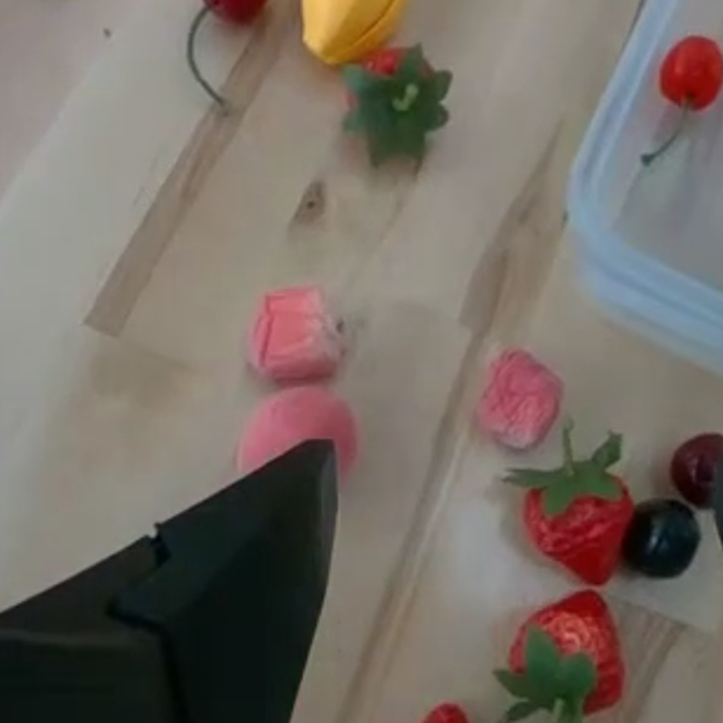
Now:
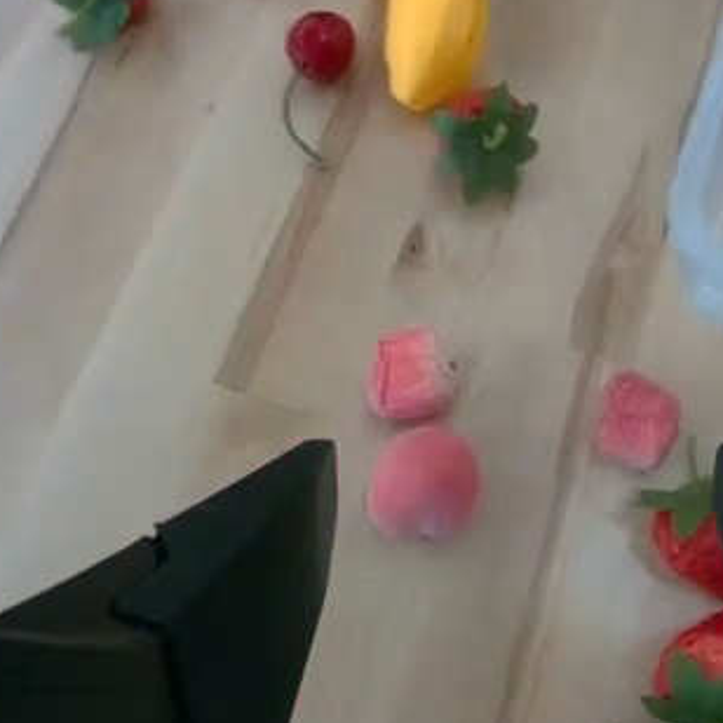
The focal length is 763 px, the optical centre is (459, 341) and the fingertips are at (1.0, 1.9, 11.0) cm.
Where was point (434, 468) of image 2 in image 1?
[310, 430]
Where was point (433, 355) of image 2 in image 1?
[319, 315]
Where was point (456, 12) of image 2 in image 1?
out of view
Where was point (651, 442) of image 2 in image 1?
[530, 421]
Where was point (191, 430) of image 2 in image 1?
[54, 373]
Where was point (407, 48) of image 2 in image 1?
out of view
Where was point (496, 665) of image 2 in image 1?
[355, 634]
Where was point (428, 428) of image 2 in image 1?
[308, 389]
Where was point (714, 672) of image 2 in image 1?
[568, 649]
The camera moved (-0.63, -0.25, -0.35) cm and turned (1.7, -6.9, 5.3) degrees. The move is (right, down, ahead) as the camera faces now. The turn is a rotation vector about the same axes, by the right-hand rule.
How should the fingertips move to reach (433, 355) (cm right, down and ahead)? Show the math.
In image 1: (319, 315)
Lens distortion: small
With the camera's turn undone = (319, 315) rotated by (-1.7, 6.9, -5.3) degrees = (412, 346)
Shift in x = 412 - 433 = -21 px
Pixels from centre = 412 - 459 = -47 px
Depth = (focal length * move right - pixels from centre * move ahead) / shift = (763 * (-0.63) - (-47) * (-0.35)) / (-21) = (-480.69 - 16.45) / (-21) = -497.14 / (-21) = 23.7 cm
Right of the camera = (x - centre x) * depth / focal length = (433 - 459) * 23.7 / 763 = -0.8 cm
Down from the camera = (y - centre y) * depth / focal length = (355 - 341) * 23.7 / 763 = 0.4 cm
Offset = (right, down, depth) - fingertips = (-0.8, 0.4, 23.7) - (1.0, 1.9, 11.0) = (-1.8, -1.5, 12.7) cm
Would the fingertips close on that exact spot? no
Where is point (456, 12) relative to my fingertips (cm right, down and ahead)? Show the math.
In image 1: out of view, so can't triangulate
Estimated depth ≈ 27.0 cm
Right of the camera = (x - centre x) * depth / focal length = (456 - 459) * 27.0 / 763 = -0.1 cm
Down from the camera = (y - centre y) * depth / focal length = (12 - 341) * 27.0 / 763 = -11.6 cm
Offset = (right, down, depth) - fingertips = (-0.1, -11.6, 27.0) - (1.0, 1.9, 11.0) = (-1.1, -13.5, 16.0) cm
Would the fingertips close on that exact spot? no
